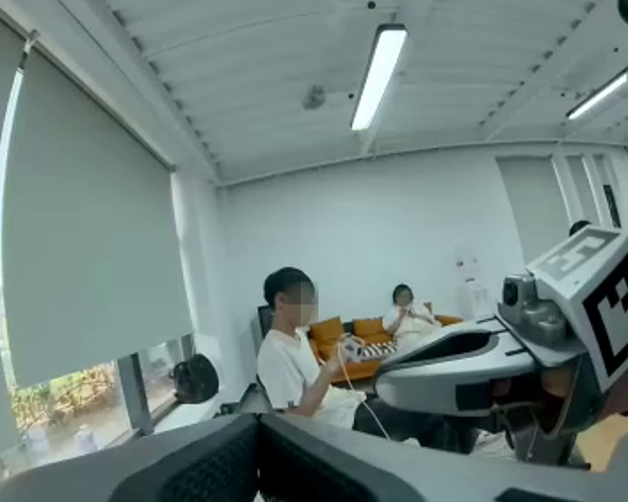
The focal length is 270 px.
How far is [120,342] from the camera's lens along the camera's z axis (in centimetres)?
126.2

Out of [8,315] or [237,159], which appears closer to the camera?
[8,315]

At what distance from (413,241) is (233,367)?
301.0cm

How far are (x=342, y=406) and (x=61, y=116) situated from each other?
2143 millimetres

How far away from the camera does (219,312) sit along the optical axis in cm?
276.2

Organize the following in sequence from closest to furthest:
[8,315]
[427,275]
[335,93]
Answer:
[8,315], [335,93], [427,275]

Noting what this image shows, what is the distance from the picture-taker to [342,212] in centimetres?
400.8

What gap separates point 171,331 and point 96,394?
84.1 centimetres

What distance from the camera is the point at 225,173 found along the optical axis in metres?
3.879

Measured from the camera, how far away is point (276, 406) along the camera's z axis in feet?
3.083

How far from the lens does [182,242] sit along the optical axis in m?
2.583

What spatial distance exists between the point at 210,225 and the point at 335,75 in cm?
215.9

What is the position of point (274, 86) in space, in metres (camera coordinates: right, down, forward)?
(-0.332, -1.655, 2.511)

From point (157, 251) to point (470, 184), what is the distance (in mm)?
4526

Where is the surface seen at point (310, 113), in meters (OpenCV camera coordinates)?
(0.000, -1.641, 3.107)

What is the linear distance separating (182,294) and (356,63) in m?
2.825

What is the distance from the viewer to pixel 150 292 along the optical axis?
1.765 m

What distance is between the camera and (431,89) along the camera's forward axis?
3060 millimetres

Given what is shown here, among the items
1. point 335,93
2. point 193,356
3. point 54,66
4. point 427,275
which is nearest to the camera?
point 54,66

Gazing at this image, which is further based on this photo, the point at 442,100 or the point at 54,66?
the point at 442,100

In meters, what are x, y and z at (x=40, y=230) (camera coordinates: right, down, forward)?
(-1.225, -0.137, 0.846)

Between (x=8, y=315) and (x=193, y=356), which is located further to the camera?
(x=193, y=356)

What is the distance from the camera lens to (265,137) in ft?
11.138
